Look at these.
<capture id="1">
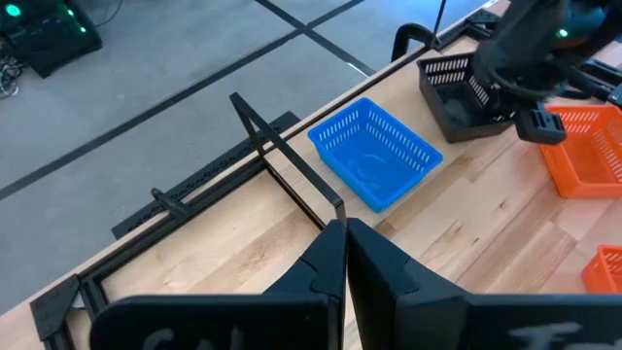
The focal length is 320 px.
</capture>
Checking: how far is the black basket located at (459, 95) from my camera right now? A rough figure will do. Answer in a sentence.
It's about 589 millimeters away.

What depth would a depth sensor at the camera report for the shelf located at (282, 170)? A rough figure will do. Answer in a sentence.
I'd say 489 millimeters.

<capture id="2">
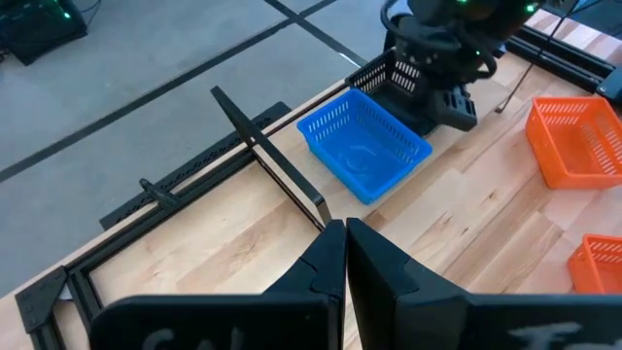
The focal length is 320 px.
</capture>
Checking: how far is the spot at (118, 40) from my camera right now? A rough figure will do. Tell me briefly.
Close to 2214 millimeters.

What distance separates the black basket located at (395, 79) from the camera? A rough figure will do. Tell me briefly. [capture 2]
Around 599 millimeters.

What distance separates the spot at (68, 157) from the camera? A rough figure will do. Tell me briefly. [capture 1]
Maybe 1759 millimeters.

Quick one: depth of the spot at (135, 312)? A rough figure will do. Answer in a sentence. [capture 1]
Its depth is about 36 millimeters.

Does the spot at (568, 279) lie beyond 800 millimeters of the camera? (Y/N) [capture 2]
N

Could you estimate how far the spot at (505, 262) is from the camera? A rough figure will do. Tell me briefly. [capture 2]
429 millimeters.

